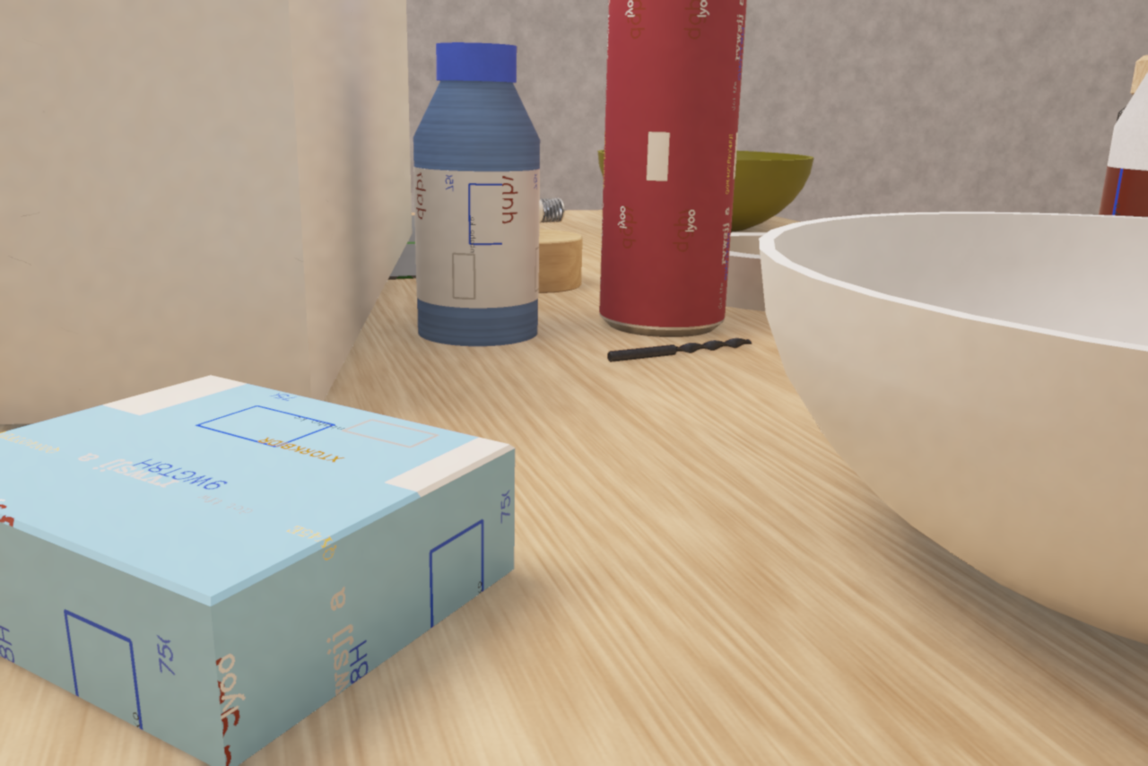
1. Camera-to-point at (364, 333) range? Round it.
0.38 m
2. Find the distance between the point at (545, 62) and the camera. Round it.
3.30 m
3. Does the gap between the lens and the point at (443, 329) exceed 0.7 m?
no
